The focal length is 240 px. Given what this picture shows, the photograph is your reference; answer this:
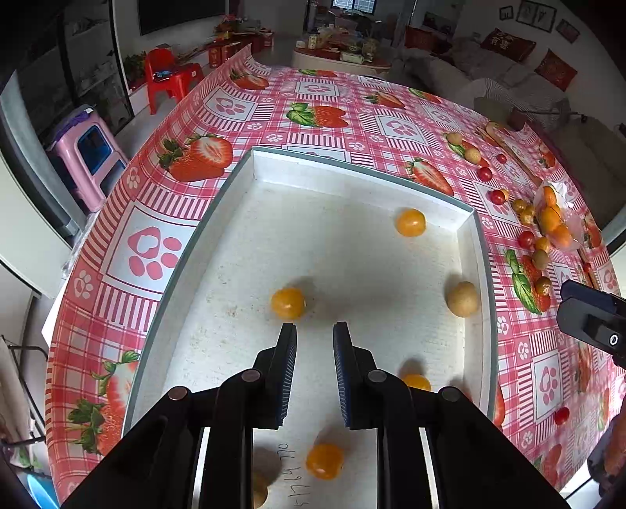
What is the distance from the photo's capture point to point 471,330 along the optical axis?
0.152 metres

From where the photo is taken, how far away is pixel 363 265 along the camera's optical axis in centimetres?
17.8

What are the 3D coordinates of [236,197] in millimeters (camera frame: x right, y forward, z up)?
(-65, 184, 58)

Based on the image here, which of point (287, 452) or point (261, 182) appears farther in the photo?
point (261, 182)

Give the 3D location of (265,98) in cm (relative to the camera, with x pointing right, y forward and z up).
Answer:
(-7.9, 31.0, 26.8)

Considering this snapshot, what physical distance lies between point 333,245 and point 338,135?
17.3 centimetres

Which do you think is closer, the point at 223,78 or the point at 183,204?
the point at 183,204

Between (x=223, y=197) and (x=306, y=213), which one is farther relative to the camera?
(x=306, y=213)

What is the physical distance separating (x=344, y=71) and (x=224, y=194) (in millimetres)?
1598

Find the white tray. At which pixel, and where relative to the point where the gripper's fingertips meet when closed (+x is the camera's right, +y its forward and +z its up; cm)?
(250, 188), offset (-5.8, 7.3, 10.6)

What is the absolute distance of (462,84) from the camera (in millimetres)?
1092

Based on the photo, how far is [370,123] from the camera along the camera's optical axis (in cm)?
30.0

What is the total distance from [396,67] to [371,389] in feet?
12.504

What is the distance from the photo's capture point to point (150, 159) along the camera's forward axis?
164mm

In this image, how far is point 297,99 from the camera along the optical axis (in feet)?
1.039

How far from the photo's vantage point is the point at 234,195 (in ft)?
0.589

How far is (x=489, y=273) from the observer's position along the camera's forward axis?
152mm

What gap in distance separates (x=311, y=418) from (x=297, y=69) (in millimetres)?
593
